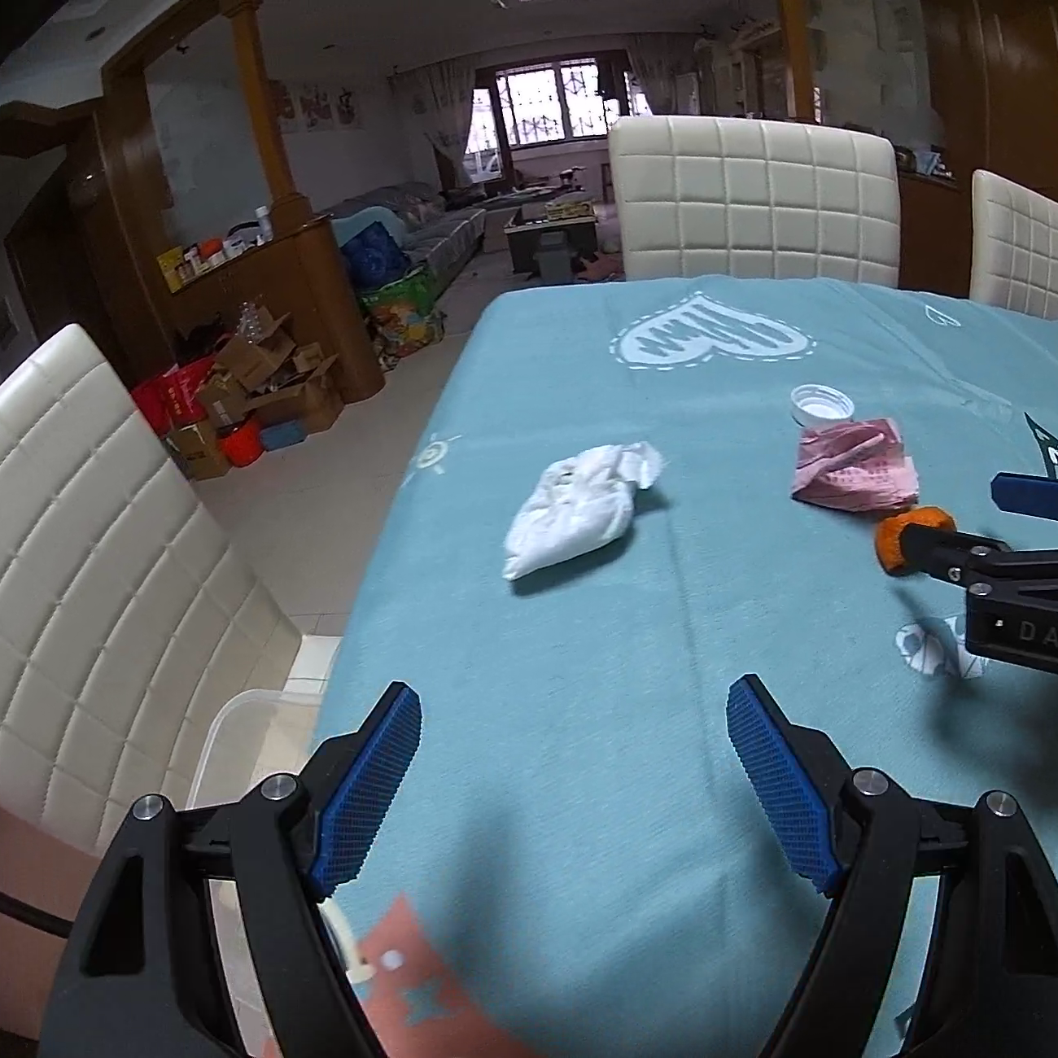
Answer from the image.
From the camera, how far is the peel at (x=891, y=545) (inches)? Somewhere near 7.3 inches.
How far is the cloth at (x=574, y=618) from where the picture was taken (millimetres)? The depth is 199 millimetres.
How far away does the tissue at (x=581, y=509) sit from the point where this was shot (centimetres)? Maybe 20.8 centimetres.
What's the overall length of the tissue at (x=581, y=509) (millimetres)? Best guess, 73 millimetres.
